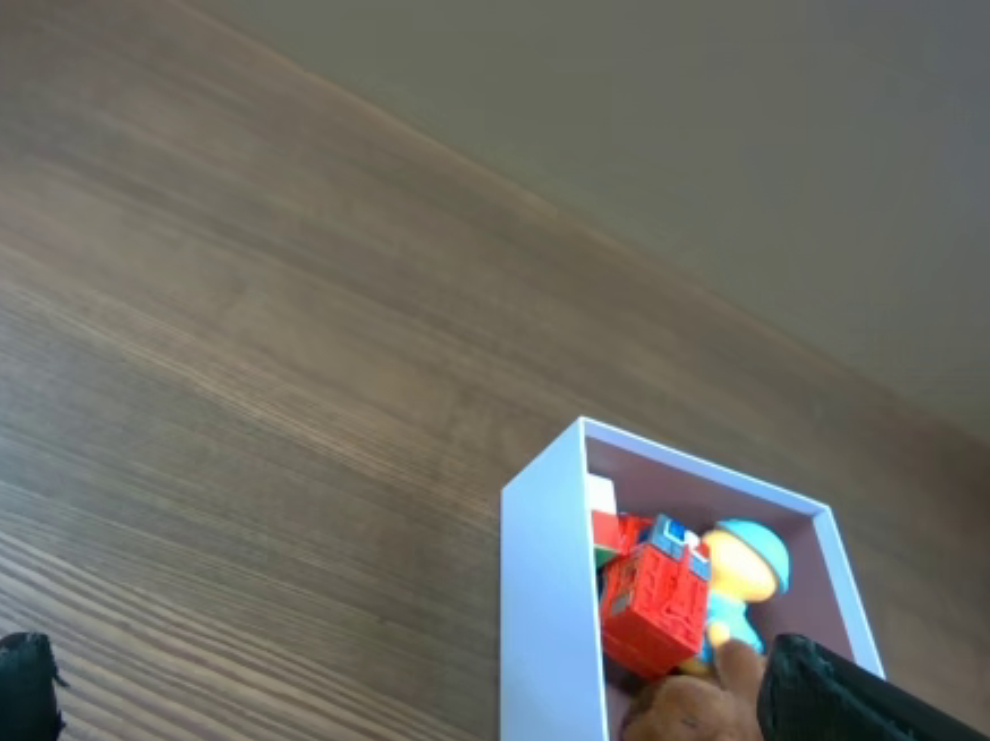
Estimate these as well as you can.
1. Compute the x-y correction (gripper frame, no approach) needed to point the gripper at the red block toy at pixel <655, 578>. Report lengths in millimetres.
131mm right; 185mm down.
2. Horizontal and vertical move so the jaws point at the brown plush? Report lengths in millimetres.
139mm right; 231mm down.
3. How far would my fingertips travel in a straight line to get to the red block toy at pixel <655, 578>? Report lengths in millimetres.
335mm.
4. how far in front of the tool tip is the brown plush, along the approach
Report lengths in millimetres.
187mm.
